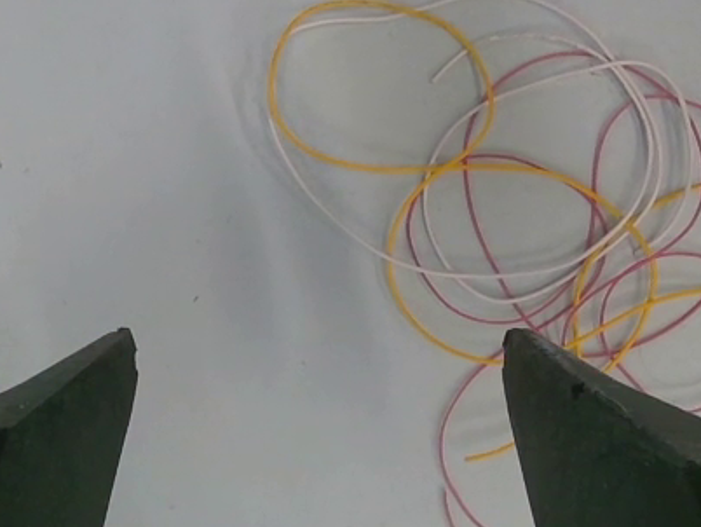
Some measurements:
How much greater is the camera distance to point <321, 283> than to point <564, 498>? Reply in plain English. About 178 millimeters.
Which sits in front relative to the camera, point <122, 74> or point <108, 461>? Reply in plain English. Point <108, 461> is in front.
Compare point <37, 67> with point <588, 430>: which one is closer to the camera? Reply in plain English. The nearer one is point <588, 430>.
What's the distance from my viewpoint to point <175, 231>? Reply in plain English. Its depth is about 301 millimeters.
